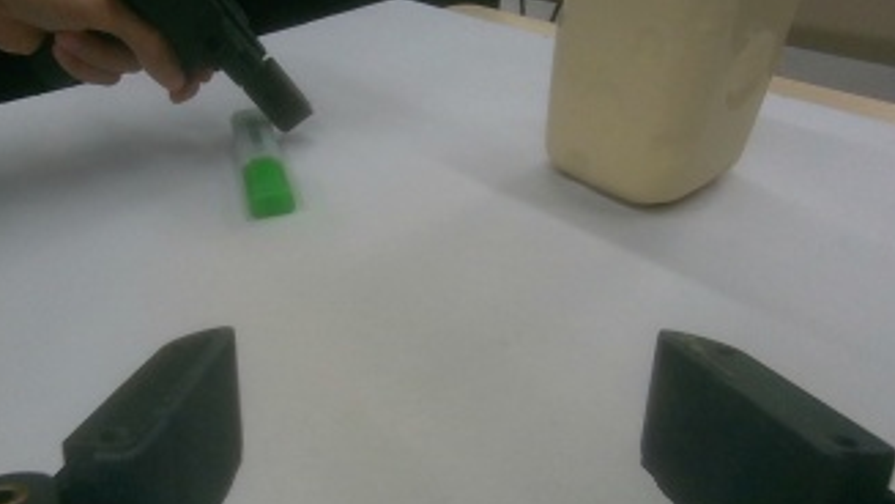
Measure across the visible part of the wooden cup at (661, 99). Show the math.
Actual size ≈ 9.7 cm
Opposite edges: (548, 99), (762, 99)
Apparent size = 762 − 548 = 214 px
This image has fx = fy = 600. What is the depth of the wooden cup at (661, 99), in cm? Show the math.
Depth = focal length × actual size / apparent size = 600 × 9.7 / 214 = 27.2 cm
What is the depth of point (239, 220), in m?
0.311
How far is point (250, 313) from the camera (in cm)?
25.5
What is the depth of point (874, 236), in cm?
27.6
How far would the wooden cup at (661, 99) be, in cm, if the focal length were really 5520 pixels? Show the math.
Depth = focal length × actual size / apparent size = 5520 × 9.7 / 214 = 250.2 cm
